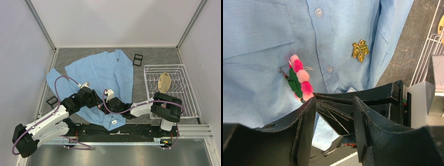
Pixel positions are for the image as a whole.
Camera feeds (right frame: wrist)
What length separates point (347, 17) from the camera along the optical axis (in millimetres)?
222

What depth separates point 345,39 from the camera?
235 mm

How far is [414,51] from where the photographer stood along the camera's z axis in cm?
39.6

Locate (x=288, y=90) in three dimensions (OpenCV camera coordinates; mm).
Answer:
(-70, 11, 203)

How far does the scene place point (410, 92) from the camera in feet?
0.483

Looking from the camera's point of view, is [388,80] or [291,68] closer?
[291,68]

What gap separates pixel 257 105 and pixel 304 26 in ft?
0.414

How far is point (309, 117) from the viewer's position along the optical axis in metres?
0.109

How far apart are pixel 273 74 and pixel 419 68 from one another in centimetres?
45.7

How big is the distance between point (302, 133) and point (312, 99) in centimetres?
5.4

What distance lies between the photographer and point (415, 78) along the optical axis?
0.463m

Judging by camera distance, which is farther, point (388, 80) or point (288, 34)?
point (388, 80)

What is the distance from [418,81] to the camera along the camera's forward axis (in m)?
0.478

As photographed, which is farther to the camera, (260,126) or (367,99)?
(260,126)

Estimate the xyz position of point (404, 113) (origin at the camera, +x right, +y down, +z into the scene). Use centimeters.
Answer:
(7.0, 3.0, 13.7)

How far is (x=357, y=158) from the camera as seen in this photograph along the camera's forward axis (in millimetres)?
412

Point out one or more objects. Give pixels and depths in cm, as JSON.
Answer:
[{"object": "small gold leaf emblem", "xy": [360, 51], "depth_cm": 26.3}, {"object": "brooch", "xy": [300, 80], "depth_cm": 17.7}]

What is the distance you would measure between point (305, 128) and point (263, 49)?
0.124 metres
